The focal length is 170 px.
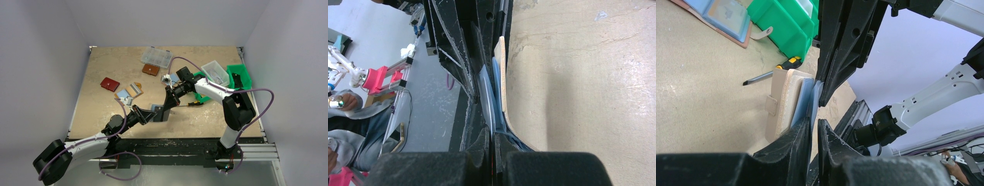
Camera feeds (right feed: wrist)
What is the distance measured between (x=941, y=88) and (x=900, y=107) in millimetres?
105

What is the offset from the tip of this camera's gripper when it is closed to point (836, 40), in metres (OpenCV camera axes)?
(0.022, -0.080, 0.025)

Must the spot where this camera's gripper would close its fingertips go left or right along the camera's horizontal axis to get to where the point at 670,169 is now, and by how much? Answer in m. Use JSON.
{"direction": "left", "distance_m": 0.021}

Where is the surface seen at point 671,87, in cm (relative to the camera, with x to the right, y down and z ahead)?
(-18.4, -0.9, 20.0)

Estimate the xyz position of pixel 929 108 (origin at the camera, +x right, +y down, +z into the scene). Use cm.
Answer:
(25.7, 3.4, 39.3)

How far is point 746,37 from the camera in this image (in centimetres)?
33.9

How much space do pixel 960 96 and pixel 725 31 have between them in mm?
495

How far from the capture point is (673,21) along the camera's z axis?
0.779ft

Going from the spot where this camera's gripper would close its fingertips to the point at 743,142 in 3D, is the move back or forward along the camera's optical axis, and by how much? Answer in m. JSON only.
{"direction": "forward", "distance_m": 0.093}

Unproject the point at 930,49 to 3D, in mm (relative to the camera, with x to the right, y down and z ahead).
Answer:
(416, -170, 633)

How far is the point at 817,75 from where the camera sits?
0.577 ft

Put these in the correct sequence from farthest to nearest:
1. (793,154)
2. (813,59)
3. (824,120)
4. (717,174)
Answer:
(813,59), (824,120), (793,154), (717,174)

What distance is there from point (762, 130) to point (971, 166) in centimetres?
85.3

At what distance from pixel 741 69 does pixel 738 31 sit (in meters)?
0.081

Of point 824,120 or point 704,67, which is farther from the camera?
point 704,67

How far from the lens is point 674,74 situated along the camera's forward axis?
0.208m

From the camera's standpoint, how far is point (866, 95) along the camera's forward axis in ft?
2.568

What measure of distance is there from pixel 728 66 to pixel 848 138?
364 mm

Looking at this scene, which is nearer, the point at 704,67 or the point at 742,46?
the point at 704,67

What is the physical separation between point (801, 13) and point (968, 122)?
744 millimetres

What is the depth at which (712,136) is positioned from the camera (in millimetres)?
211

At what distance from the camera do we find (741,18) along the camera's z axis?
0.340 metres

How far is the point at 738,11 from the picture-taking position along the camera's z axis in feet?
1.113

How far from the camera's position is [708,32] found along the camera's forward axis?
27.7 cm

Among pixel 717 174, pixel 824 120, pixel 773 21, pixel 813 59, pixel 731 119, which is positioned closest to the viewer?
pixel 717 174

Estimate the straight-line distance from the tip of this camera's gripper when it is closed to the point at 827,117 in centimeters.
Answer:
32.3

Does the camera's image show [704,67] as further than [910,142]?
No
